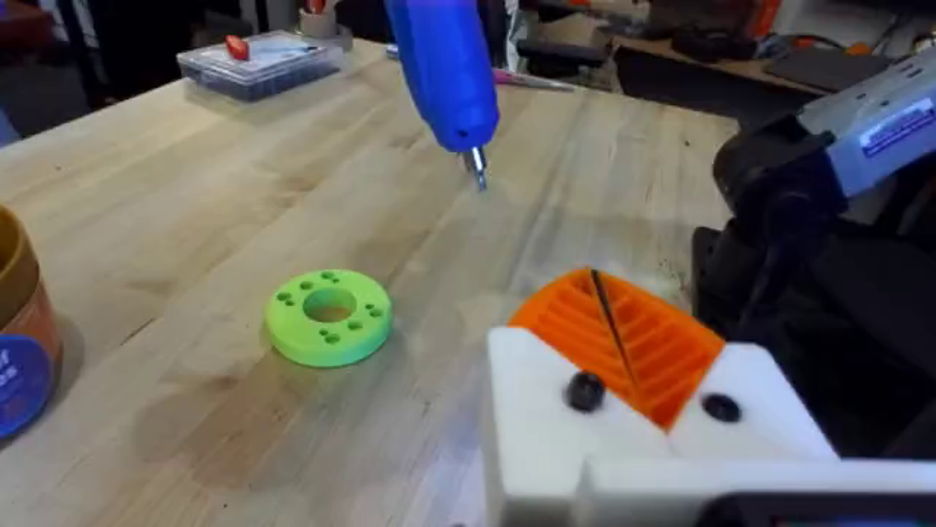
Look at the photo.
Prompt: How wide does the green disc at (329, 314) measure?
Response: That'd be about 3.4 inches.

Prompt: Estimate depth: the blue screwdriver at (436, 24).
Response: It's 10.0 inches away.

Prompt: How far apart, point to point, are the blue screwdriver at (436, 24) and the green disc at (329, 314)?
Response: 8.9 inches or so.

